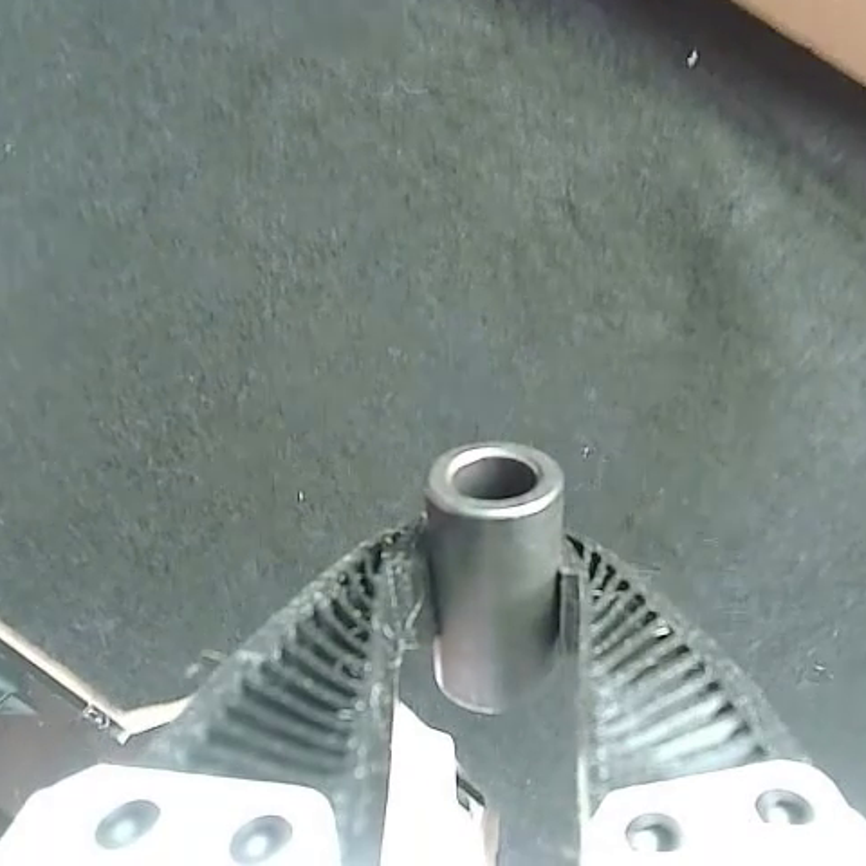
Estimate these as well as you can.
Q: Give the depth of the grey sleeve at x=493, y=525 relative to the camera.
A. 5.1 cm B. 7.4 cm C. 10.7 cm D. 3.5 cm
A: C
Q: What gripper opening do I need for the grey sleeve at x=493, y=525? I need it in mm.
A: 18 mm
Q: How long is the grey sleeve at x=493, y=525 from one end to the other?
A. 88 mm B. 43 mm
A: B
